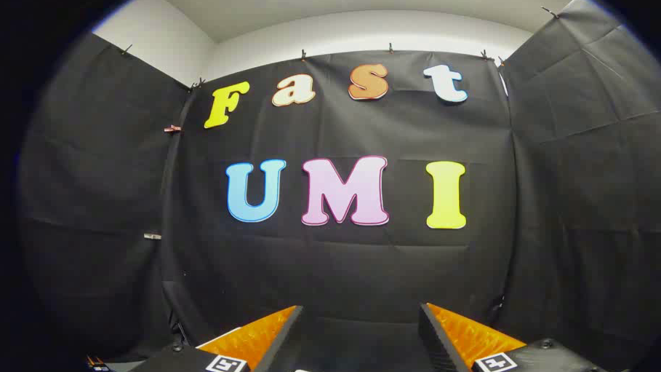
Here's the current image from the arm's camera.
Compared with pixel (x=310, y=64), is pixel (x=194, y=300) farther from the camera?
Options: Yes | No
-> No
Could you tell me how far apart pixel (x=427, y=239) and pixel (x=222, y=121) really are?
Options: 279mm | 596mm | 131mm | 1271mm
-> 1271mm
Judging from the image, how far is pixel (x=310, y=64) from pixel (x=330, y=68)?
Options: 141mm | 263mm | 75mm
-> 141mm
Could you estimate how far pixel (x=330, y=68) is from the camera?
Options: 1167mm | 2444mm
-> 1167mm
